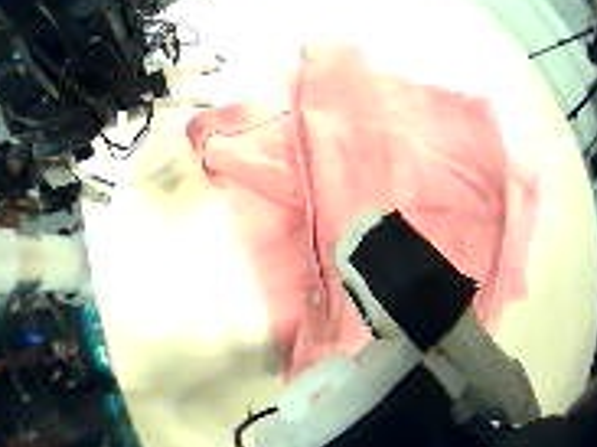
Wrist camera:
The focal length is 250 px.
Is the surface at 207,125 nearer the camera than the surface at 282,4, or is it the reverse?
The surface at 207,125

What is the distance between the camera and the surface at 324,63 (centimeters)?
17 centimeters

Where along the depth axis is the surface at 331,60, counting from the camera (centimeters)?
17 centimeters

